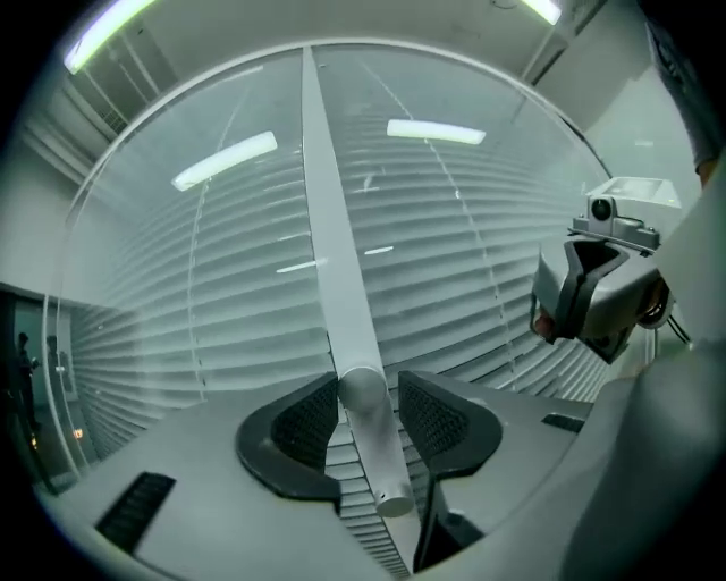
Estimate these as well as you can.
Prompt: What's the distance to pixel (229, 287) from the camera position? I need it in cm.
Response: 16

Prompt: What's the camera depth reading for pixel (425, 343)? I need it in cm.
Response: 17

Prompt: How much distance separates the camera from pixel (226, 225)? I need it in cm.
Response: 17

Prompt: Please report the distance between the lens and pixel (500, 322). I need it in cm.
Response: 18

